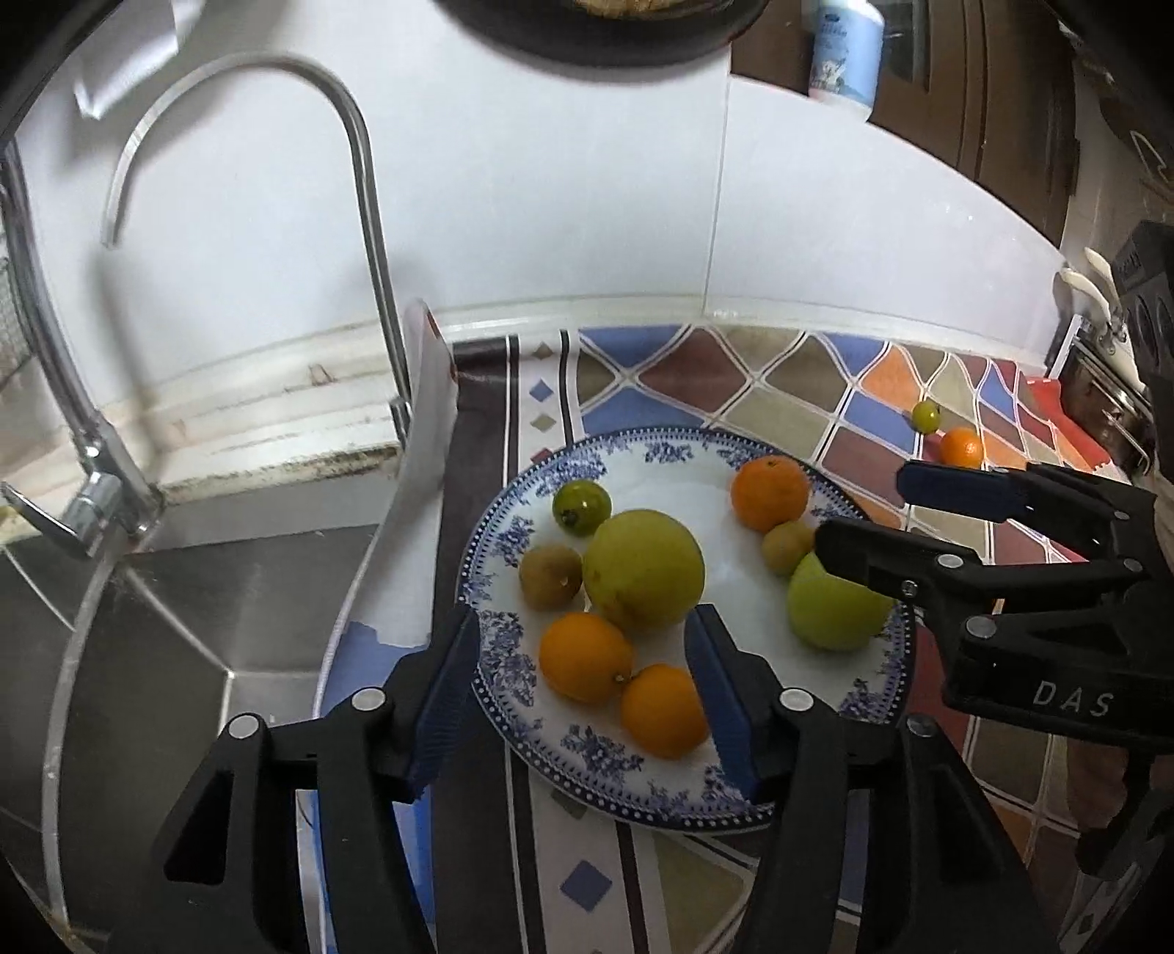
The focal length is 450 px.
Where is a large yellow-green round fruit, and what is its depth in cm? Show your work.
Pixel: (644, 569)
Endpoints: (629, 510), (656, 630)
Size in the image = sqrt((656 - 629)**2 + (630 - 510)**2) = 123 px
Actual size ~ 4.6 cm
Depth = focal length * actual size / size in the image = 450 * 4.6 / 123 = 16.8 cm
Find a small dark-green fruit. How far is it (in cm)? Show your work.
Pixel: (582, 505)
Endpoints: (560, 527), (600, 486)
Size in the image = sqrt((600 - 560)**2 + (527 - 486)**2) = 57 px
Actual size ~ 2.7 cm
Depth = focal length * actual size / size in the image = 450 * 2.7 / 57 = 21.3 cm
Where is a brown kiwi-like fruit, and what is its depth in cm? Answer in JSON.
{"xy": [551, 577], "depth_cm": 17.6}
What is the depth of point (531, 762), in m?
0.13
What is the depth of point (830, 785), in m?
0.05
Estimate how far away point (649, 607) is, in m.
0.15
